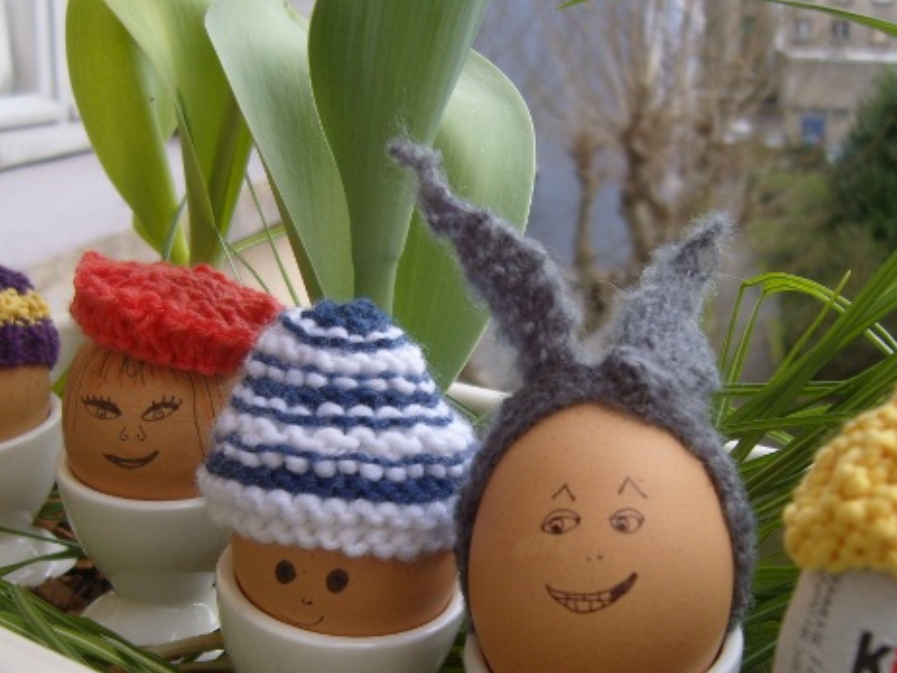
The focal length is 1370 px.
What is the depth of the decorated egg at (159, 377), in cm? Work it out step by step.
Edge pixels: (171, 263), (171, 501)
True size ≈ 5.7 cm
Size in the image = 501 - 263 = 238 px
Distance from the camera = focal length · true size / size in the image = 1370 · 5.7 / 238 = 32.8 cm
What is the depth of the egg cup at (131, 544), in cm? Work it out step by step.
Edge pixels: (61, 463), (217, 629)
True size ≈ 5.7 cm
Size in the image = √((217 - 61)² + (629 - 463)²) = 228 px
Distance from the camera = focal length · true size / size in the image = 1370 · 5.7 / 228 = 34.2 cm
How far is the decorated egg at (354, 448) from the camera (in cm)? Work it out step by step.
Edge pixels: (337, 301), (339, 637)
True size ≈ 6.4 cm
Size in the image = √((339 - 337)² + (637 - 301)²) = 336 px
Distance from the camera = focal length · true size / size in the image = 1370 · 6.4 / 336 = 26.1 cm
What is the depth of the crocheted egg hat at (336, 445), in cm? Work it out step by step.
Edge pixels: (210, 441), (476, 440)
True size ≈ 5.0 cm
Size in the image = √((476 - 210)² + (441 - 440)²) = 266 px
Distance from the camera = focal length · true size / size in the image = 1370 · 5.0 / 266 = 25.8 cm
